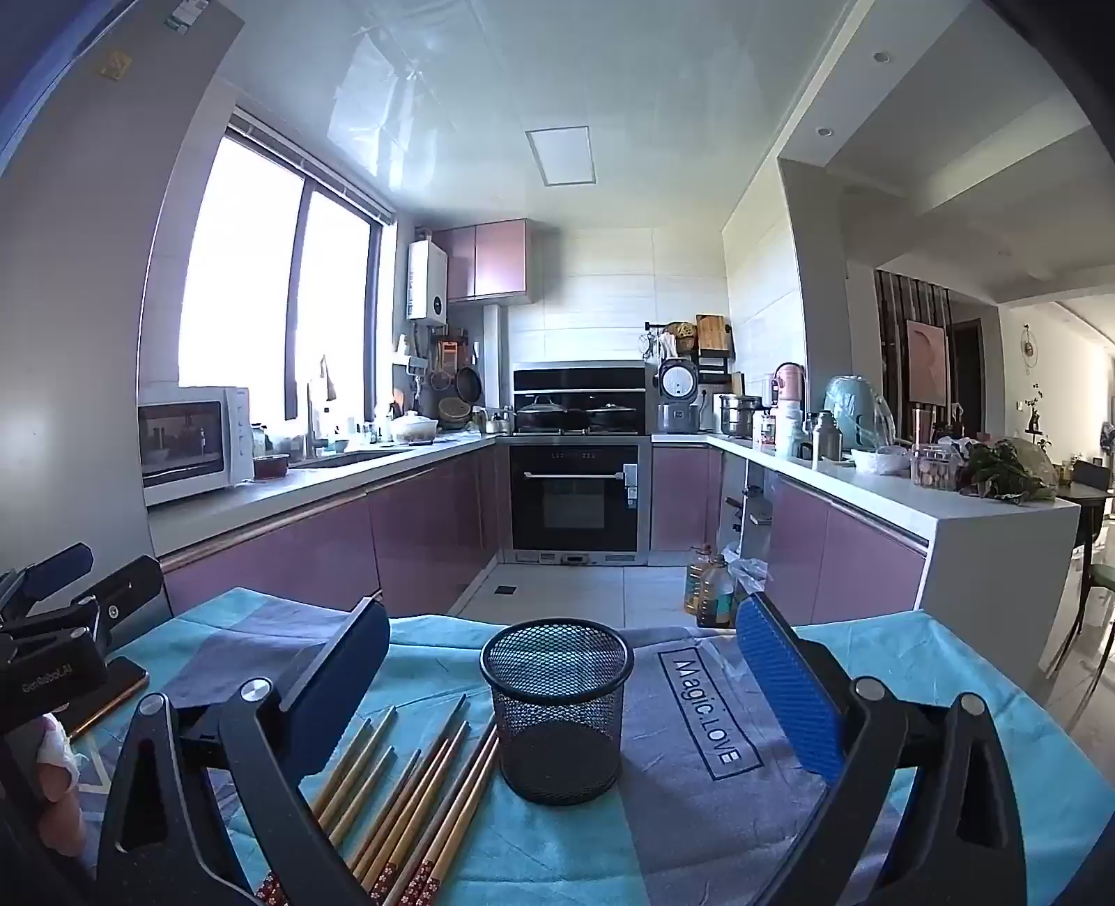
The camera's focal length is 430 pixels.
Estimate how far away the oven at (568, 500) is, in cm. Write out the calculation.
Physical size: about 80.4 cm
Endpoints: (511, 500), (649, 500)
Size in pixels = 649 - 511 = 138 px
Distance from the camera = focal length * physical size / size in pixels = 430 * 80.4 / 138 = 250.5 cm
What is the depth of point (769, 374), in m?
2.04
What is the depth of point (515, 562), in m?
2.60
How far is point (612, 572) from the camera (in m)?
2.42
